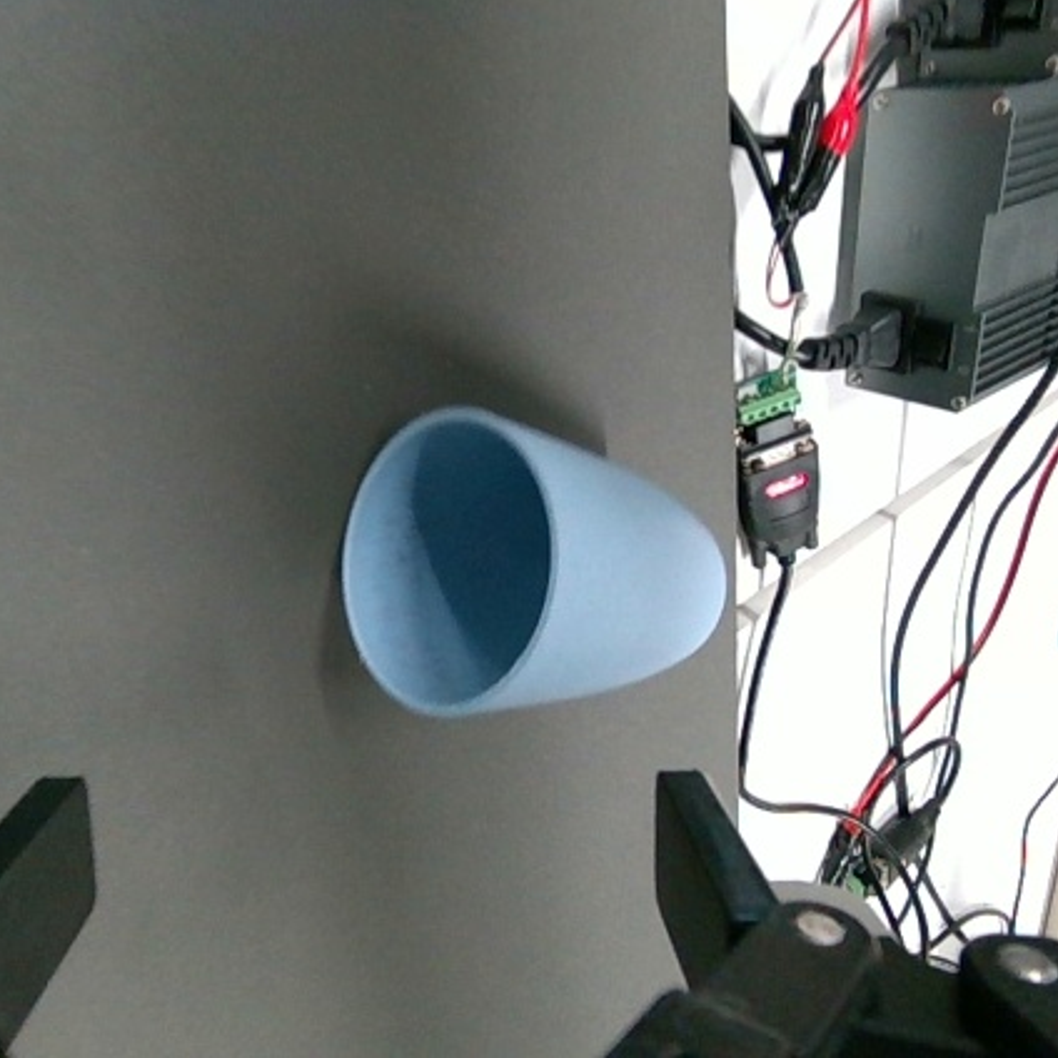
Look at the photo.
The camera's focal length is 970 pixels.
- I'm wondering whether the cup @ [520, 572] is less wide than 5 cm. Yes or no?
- no
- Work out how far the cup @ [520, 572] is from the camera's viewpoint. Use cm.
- Approximately 31.8 cm.
